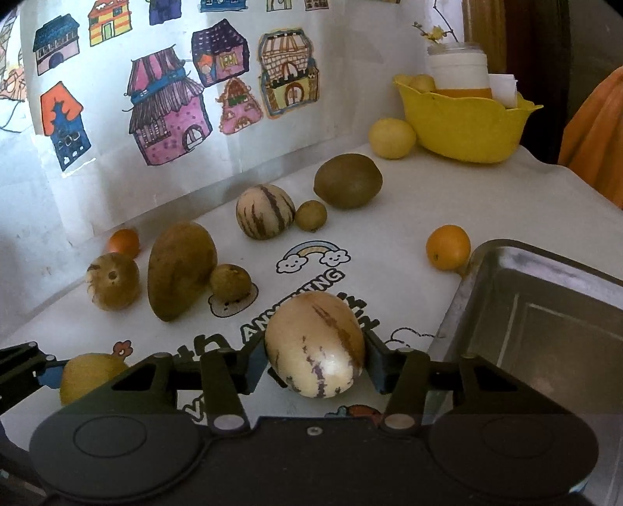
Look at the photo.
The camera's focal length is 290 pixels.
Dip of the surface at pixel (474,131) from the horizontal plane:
74 deg
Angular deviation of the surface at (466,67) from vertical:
4 deg
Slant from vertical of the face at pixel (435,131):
15 deg
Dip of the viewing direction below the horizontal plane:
40 deg
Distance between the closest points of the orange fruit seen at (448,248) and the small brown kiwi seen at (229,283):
13.1 centimeters
